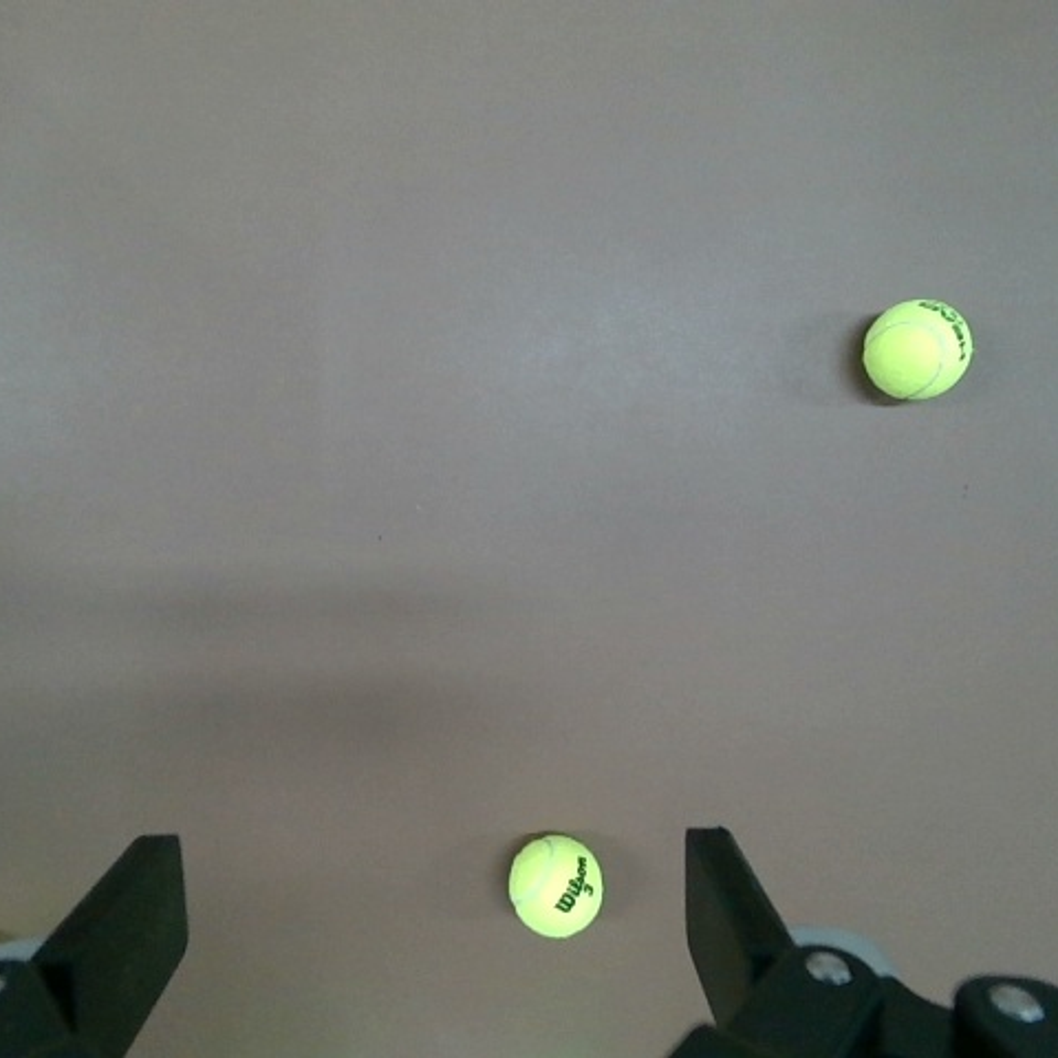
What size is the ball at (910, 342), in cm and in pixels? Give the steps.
Real size ≈ 6.6 cm
Edge pixels: (882, 314), (952, 384)
Size in the image = √((952 − 882)² + (384 − 314)²) = 99 px
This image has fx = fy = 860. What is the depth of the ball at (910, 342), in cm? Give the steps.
Distance from the camera = focal length × real size / size in the image = 860 × 6.6 / 99 = 57.3 cm
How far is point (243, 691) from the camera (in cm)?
64.0
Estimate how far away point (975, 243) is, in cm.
60.6
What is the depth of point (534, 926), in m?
0.60
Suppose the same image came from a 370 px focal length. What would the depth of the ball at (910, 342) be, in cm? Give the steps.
Distance from the camera = focal length × real size / size in the image = 370 × 6.6 / 99 = 24.7 cm
